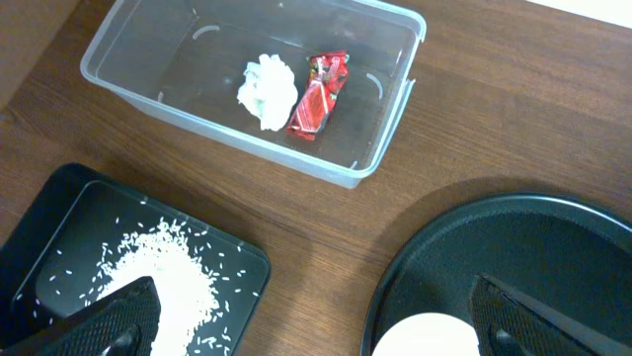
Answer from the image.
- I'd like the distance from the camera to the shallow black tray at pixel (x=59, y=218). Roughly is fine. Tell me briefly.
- The depth of the shallow black tray at pixel (x=59, y=218) is 37 centimetres.
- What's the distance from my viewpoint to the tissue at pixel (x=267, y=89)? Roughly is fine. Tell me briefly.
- In this image, the depth of the tissue at pixel (x=267, y=89) is roughly 37 centimetres.
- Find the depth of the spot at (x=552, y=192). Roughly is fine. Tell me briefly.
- The distance between the lens and the spot at (x=552, y=192) is 37 centimetres.
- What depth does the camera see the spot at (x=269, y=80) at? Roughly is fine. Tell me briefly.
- From where the picture was taken, the spot at (x=269, y=80) is about 37 centimetres away.
